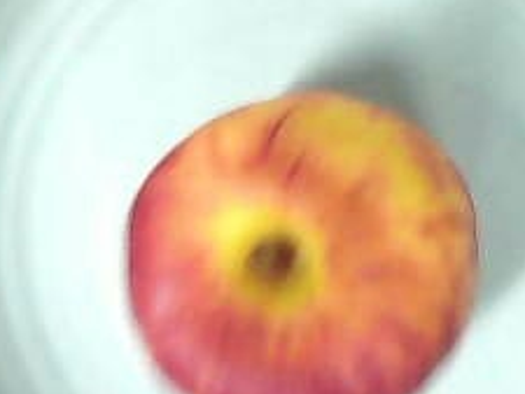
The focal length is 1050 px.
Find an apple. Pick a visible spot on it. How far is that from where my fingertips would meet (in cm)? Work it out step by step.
Where the fingertips would meet: pixel (286, 355), depth ~ 13.4 cm
Apple: pixel (302, 236), depth ~ 18.5 cm
Ahead = object depth - fingertip depth = 18.5 - 13.4 = 5.1 cm
Right of the fingertips ~ 0.3 cm
Down from the fingertips ~ -1.1 cm
Distance = sqrt(ahead**2 + right**2 + down**2) = sqrt(5.1**2 + 0.3**2 + (-1.1)**2) = 5.2 cm
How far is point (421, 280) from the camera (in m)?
0.184
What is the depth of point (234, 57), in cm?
25.7
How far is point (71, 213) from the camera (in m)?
0.263
